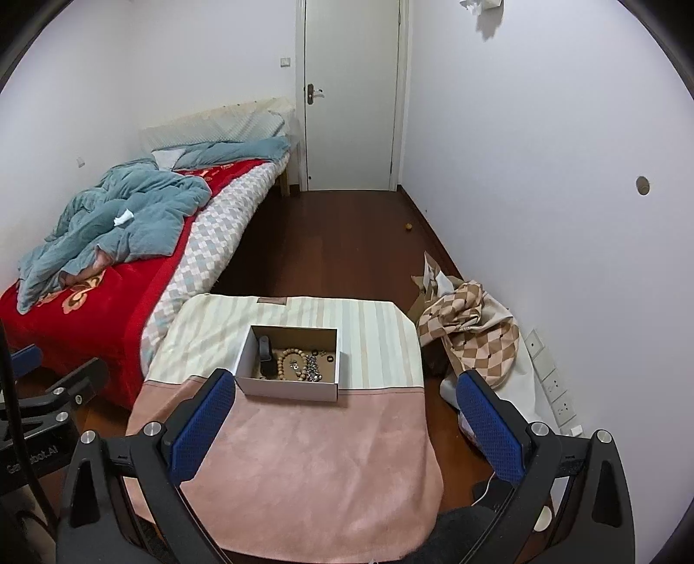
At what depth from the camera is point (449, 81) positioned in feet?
3.567

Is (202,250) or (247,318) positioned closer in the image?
(247,318)

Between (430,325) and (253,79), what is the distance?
2.320m

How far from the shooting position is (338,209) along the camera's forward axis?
2.115 m

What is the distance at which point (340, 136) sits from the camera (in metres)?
2.071

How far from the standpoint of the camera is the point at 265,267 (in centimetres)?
151.6

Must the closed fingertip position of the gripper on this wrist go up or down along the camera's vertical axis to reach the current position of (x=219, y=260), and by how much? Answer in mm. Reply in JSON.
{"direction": "up", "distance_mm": 149}

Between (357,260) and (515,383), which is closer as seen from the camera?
(515,383)

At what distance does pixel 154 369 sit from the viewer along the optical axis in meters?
0.471

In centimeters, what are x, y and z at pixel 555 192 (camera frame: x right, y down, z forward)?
(66.2, -32.2, 60.0)

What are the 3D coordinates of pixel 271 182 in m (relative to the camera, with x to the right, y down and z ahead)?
(-0.453, -0.691, 1.502)

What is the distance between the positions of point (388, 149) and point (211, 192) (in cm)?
174.6

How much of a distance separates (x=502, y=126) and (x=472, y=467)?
4.245 ft

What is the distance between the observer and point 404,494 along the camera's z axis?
0.332 m

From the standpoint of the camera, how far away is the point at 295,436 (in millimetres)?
409

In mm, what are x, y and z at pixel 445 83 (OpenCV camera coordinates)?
(600, -1257, 1142)

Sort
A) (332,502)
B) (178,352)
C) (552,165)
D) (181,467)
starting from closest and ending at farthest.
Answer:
(181,467)
(332,502)
(178,352)
(552,165)

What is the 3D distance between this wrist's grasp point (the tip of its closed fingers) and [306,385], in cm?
32.0

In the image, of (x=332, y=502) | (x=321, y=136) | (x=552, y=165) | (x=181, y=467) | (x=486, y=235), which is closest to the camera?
(x=181, y=467)

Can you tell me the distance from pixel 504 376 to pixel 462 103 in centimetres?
131.0

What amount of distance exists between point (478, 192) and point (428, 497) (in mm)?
1217

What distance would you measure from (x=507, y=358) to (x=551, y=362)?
0.165 metres

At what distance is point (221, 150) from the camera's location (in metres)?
1.688

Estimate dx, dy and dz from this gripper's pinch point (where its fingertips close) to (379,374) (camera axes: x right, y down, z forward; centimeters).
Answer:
(6.6, 12.0, 37.9)

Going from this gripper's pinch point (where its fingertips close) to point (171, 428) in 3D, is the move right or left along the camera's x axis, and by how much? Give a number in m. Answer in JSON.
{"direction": "left", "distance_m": 0.058}

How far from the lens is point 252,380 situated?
0.418 m
